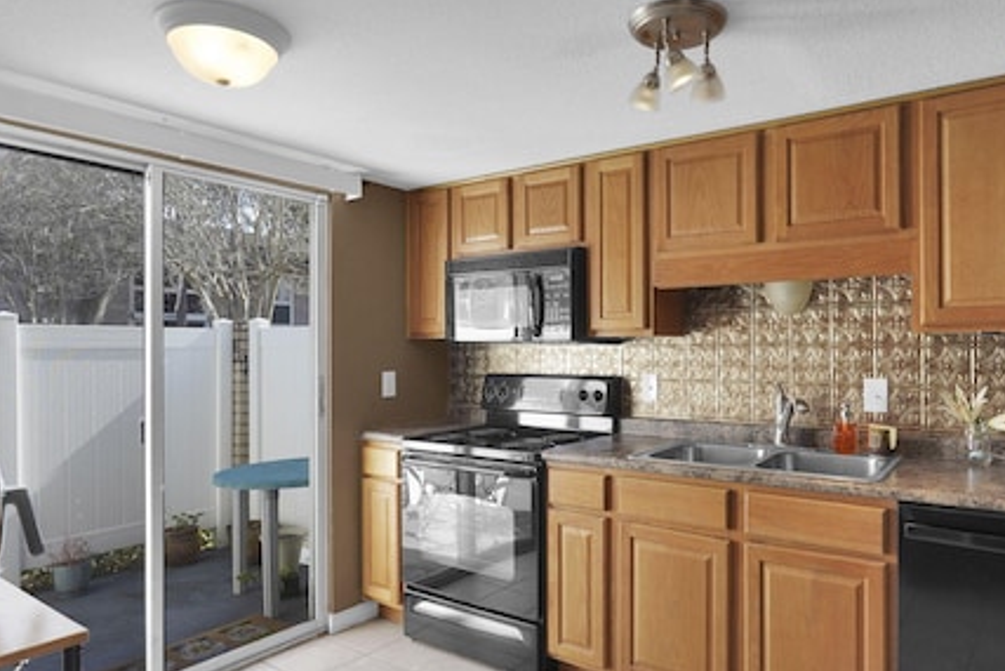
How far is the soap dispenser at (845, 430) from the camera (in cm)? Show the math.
Edges: (845, 401), (845, 453)
Real size ≈ 19.4 cm
Apparent size = 453 - 401 = 52 px
Focal length ≈ 690 px
Depth = focal length · real size / apparent size = 690 · 19.4 / 52 = 257.4 cm
